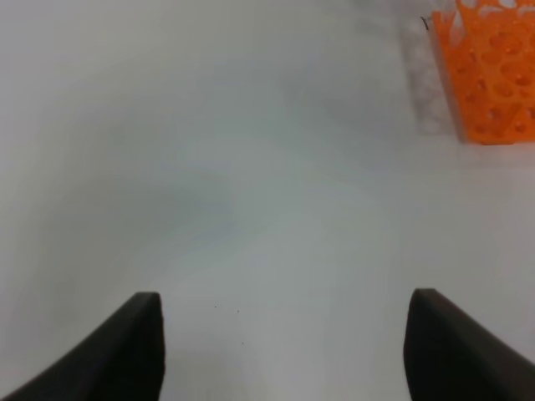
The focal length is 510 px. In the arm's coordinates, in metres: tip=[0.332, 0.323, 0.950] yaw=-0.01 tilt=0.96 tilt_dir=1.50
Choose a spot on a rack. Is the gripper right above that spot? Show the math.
Rack: at (493, 74)
Spot straight below the gripper: below the picture
Offset right in the picture ≈ 0.192 m
Offset up in the picture ≈ 0.266 m
Picture right, in the arm's axes = (cos(yaw), sin(yaw)) = (cos(-0.01), sin(-0.01)) = (1.000, -0.010)
Picture up, in the arm's axes = (-sin(yaw), cos(yaw)) = (0.010, 1.000)
Move = offset right × picture right + offset up × picture up = 0.192 × (1.000, -0.010) + 0.266 × (0.010, 1.000) = (0.195, 0.264) m
Target = tip + move = (0.332, 0.323) + (0.195, 0.264) = (0.527, 0.587) m
Length of the move = √(0.195² + 0.264²) = 0.328 m
Lined up (within 0.02 m)? 0.328 ≥ 0.02, so no
